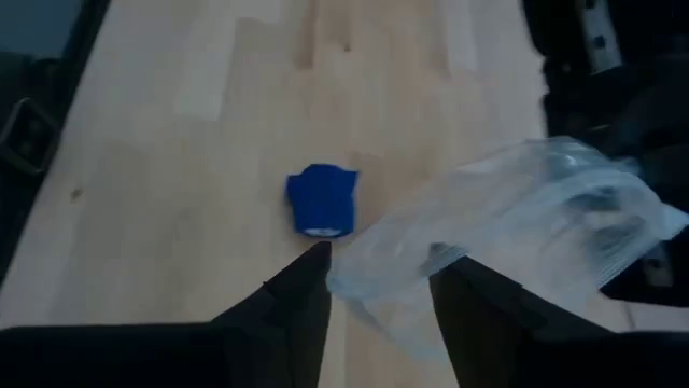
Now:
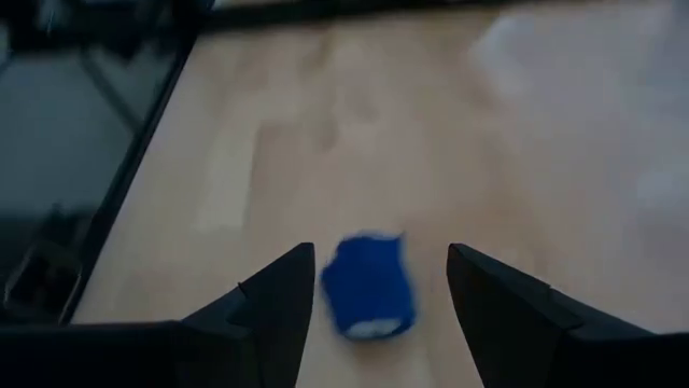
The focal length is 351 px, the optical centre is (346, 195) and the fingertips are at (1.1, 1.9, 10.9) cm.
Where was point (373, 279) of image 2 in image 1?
[333, 200]
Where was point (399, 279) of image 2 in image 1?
[351, 204]
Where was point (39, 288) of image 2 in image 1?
[24, 142]
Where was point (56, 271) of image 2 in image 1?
[40, 124]
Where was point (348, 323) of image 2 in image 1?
[304, 227]
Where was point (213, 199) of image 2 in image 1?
[187, 86]
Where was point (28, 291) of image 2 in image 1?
[16, 143]
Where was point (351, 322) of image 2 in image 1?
[307, 227]
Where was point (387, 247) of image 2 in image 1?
[346, 176]
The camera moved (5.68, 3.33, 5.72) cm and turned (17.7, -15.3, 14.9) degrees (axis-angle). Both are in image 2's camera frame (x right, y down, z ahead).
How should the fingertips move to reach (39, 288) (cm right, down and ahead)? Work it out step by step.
Same point in image 1: (24, 142)
Lens distortion: small
Without the rotation = (24, 142) rotated by (-17.7, 15.3, -14.9) degrees = (169, 312)
Parallax in x = 169 - 39 = 130 px
Pixels from centre = 169 - 346 = -177 px
Depth = (focal length * move right - pixels from centre * move ahead) / parallax = (351 * 5.68 - (-177) * 5.72) / 130 = (1993.68 - (-1012.44)) / 130 = 3006.12 / 130 = 23.1 cm
Right of the camera ~ -20.6 cm
Down from the camera ~ 6.2 cm
From the fingertips = (right, down, depth) - fingertips = (-20.6, 6.2, 23.1) - (1.1, 1.9, 10.9) = (-21.7, 4.3, 12.2) cm
Between the fingers? no
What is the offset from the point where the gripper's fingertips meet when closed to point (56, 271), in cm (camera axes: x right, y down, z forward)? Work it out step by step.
Same point in image 1: (40, 124)
Lens distortion: small
Without the rotation = (40, 124) rotated by (-17.7, 15.3, -14.9) degrees = (179, 294)
Parallax in x = 179 - 56 = 123 px
Pixels from centre = 179 - 346 = -167 px
Depth = (focal length * move right - pixels from centre * move ahead) / parallax = (351 * 5.68 - (-167) * 5.72) / 123 = (1993.68 - (-955.24)) / 123 = 2948.92 / 123 = 24.0 cm
Right of the camera ~ -20.2 cm
Down from the camera ~ 5.2 cm
From the fingertips = (right, down, depth) - fingertips = (-20.2, 5.2, 24.0) - (1.1, 1.9, 10.9) = (-21.3, 3.3, 13.1) cm
Between the fingers? no
